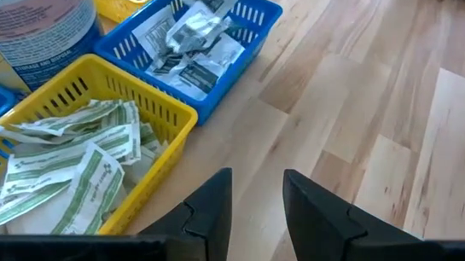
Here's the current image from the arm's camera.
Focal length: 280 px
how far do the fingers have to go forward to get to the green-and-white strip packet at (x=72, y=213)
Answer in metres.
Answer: roughly 0.047 metres
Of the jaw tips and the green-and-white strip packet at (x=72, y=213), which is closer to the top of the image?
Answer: the jaw tips
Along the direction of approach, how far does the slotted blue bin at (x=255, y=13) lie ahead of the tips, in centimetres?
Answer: roughly 22.7 centimetres
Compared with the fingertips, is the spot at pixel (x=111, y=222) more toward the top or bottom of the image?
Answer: bottom
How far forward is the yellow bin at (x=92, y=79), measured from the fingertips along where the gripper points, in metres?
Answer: roughly 0.141 metres
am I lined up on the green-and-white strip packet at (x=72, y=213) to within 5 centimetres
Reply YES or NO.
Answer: NO
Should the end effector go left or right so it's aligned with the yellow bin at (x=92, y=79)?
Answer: left
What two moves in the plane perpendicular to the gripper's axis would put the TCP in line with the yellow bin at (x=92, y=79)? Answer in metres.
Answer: 0.133 metres left, 0.022 metres up
